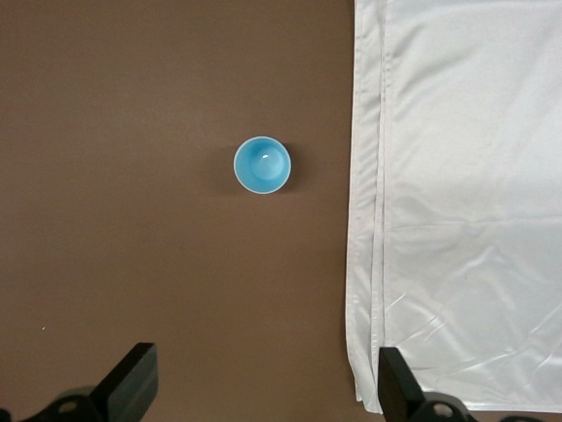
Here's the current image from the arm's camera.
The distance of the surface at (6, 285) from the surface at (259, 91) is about 53.0 cm.
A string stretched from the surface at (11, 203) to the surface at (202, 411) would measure 47.4 cm.
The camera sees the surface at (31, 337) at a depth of 65.2 cm.
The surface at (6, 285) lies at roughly 63.9 cm from the camera.
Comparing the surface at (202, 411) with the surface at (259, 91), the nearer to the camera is the surface at (259, 91).
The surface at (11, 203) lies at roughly 61.7 cm from the camera.
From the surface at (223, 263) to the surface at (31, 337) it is 36.3 cm.
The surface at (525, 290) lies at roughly 59.8 cm from the camera.
